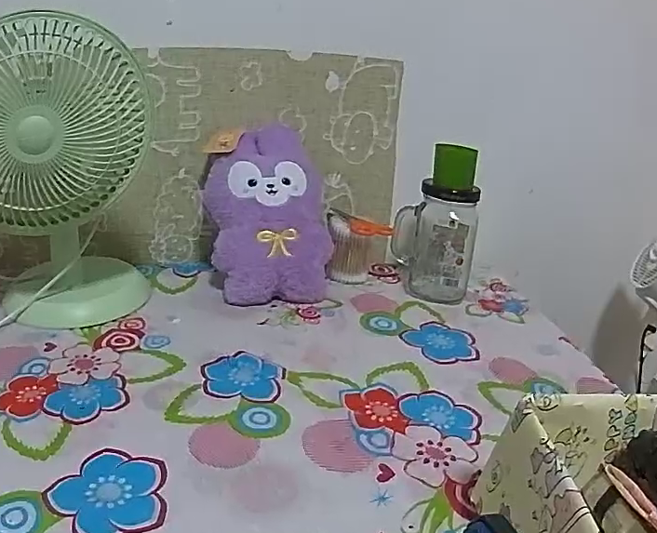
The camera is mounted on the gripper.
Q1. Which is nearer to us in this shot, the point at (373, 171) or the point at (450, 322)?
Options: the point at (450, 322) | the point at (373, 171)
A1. the point at (450, 322)

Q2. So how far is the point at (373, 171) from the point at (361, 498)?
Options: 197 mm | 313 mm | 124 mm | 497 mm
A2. 497 mm

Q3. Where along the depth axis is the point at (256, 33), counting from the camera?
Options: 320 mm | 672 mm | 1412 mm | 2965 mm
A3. 672 mm

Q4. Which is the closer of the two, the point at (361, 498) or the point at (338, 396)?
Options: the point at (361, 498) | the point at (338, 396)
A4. the point at (361, 498)

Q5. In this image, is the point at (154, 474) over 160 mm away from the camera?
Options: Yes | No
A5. Yes

